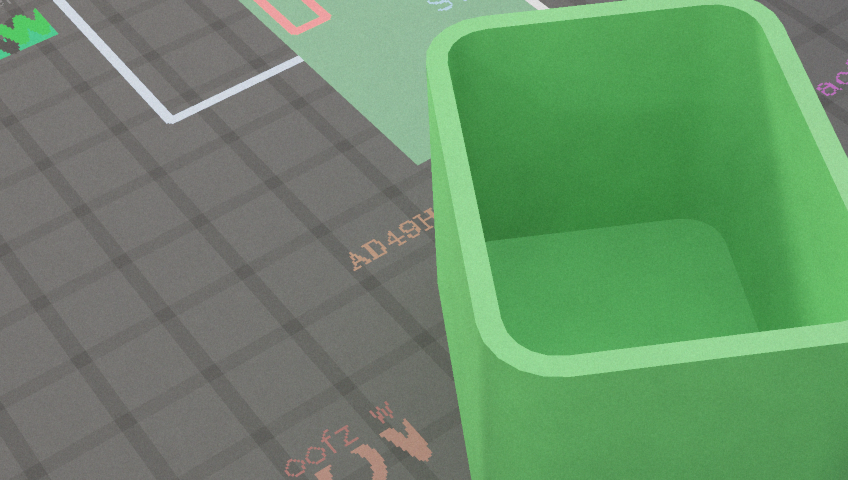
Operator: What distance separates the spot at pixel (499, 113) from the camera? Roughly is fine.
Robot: about 36 centimeters
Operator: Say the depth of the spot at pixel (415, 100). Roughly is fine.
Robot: about 44 centimeters
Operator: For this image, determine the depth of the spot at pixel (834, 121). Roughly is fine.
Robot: about 43 centimeters
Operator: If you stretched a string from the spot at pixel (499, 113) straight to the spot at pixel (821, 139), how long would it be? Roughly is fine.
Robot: about 9 centimeters
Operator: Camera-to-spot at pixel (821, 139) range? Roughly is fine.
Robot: about 31 centimeters
